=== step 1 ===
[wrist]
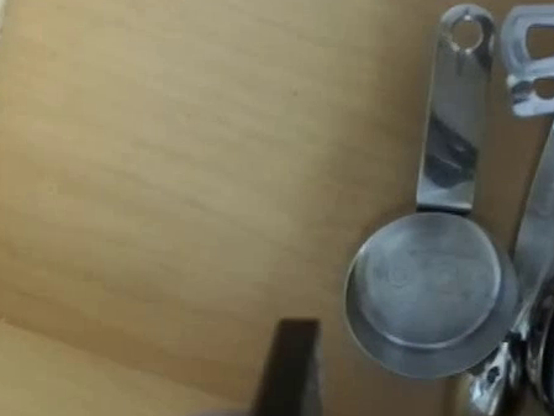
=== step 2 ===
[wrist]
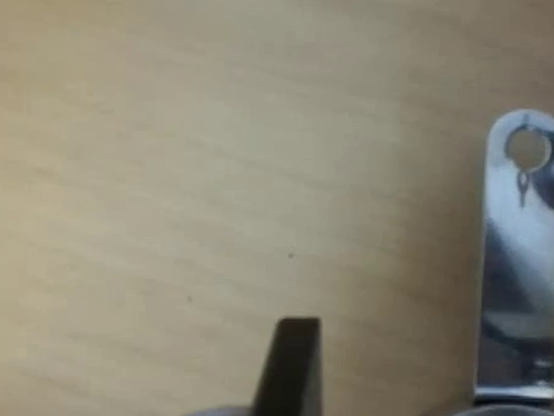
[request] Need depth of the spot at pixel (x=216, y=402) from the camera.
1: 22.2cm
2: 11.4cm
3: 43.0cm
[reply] 1
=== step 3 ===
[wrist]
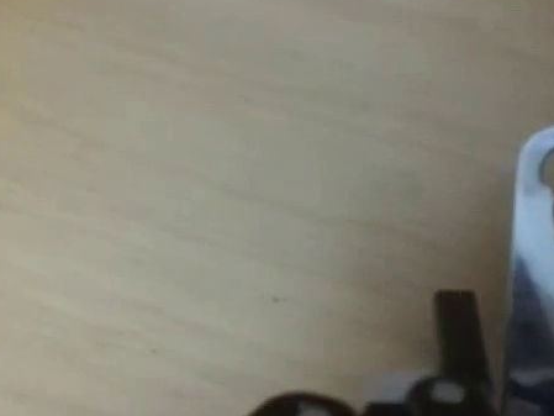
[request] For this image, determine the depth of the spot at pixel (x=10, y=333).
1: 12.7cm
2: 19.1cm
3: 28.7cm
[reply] 2
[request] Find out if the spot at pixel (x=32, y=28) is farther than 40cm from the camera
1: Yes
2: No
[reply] 2
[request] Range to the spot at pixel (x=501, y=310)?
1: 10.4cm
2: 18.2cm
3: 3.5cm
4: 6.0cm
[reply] 2
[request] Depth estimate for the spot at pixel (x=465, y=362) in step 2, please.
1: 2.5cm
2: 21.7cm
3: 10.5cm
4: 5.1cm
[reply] 2
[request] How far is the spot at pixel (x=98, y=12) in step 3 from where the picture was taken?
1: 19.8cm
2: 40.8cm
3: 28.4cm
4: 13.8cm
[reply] 1
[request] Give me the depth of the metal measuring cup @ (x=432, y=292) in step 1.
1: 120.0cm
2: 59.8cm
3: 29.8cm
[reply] 3
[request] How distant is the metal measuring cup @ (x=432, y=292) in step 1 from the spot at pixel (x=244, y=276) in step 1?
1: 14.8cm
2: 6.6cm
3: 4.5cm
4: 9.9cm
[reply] 2
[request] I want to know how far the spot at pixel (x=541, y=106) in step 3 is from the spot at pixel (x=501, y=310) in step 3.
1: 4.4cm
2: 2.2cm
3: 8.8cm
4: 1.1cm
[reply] 1
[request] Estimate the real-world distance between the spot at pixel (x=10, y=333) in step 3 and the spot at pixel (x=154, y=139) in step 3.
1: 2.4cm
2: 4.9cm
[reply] 2
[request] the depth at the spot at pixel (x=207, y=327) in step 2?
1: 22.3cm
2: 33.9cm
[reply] 1
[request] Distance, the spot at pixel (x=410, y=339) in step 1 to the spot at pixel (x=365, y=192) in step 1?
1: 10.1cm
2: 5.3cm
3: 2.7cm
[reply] 2
